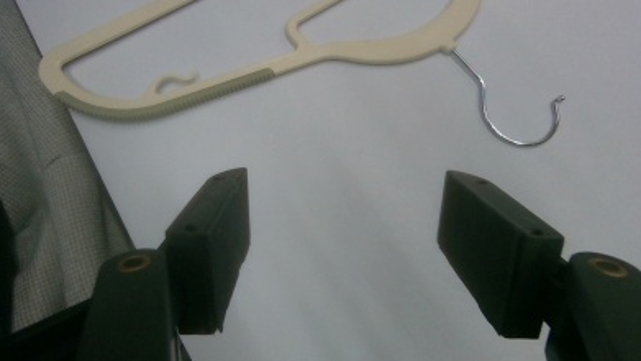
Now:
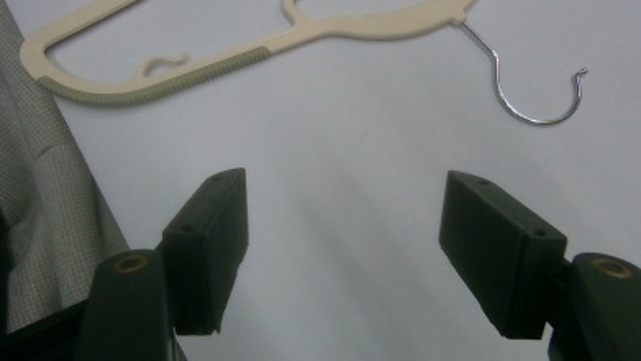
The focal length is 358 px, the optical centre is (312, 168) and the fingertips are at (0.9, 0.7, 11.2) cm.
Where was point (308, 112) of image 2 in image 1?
[309, 130]
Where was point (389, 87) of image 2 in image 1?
[384, 108]
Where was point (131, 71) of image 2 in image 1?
[144, 88]
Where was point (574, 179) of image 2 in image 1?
[553, 196]
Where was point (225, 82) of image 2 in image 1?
[232, 100]
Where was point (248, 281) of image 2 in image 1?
[249, 283]
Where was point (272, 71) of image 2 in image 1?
[276, 91]
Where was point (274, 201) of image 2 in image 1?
[274, 208]
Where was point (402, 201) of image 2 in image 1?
[396, 210]
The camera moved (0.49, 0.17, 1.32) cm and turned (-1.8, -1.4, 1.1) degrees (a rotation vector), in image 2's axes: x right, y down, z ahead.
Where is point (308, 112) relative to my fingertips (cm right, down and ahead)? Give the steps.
Match in image 1: (309, 130)
Lens distortion: small
Corrected for the turn = (309, 130) rotated by (1.8, 1.4, -1.1) degrees = (317, 119)
Shift in x = 317 − 308 = 9 px, too small to triangulate
Depth by eye ≈ 18.7 cm
Right of the camera = (x − centre x) × depth / focal length = (308 − 312) × 18.7 / 358 = -0.2 cm
Down from the camera = (y − centre y) × depth / focal length = (112 − 168) × 18.7 / 358 = -2.9 cm
Offset = (right, down, depth) − fingertips = (-0.2, -2.9, 18.7) − (0.9, 0.7, 11.2) = (-1.1, -3.6, 7.5) cm
Between the fingers? no
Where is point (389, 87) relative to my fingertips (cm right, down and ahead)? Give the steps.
Match in image 1: (384, 108)
Lens distortion: small
Corrected for the turn = (384, 108) rotated by (1.8, 1.4, -1.1) degrees = (392, 95)
Shift in y = 95 − 87 = 8 px, too small to triangulate
Depth by eye ≈ 19.3 cm
Right of the camera = (x − centre x) × depth / focal length = (389 − 312) × 19.3 / 358 = 4.2 cm
Down from the camera = (y − centre y) × depth / focal length = (87 − 168) × 19.3 / 358 = -4.4 cm
Offset = (right, down, depth) − fingertips = (4.2, -4.4, 19.3) − (0.9, 0.7, 11.2) = (3.3, -5.1, 8.1) cm
Between the fingers? no
